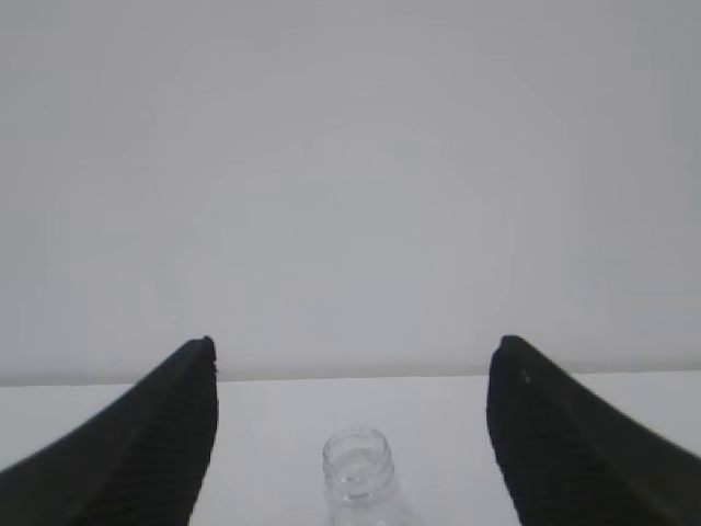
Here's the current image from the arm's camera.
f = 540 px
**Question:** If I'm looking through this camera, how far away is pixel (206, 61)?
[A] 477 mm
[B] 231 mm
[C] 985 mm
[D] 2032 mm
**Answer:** A

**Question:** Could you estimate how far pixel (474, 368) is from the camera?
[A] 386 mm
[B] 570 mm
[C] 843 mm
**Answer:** B

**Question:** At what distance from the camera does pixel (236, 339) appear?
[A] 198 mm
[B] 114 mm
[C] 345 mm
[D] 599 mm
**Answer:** D

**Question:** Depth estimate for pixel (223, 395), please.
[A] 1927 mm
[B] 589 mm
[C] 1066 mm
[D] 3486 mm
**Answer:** B

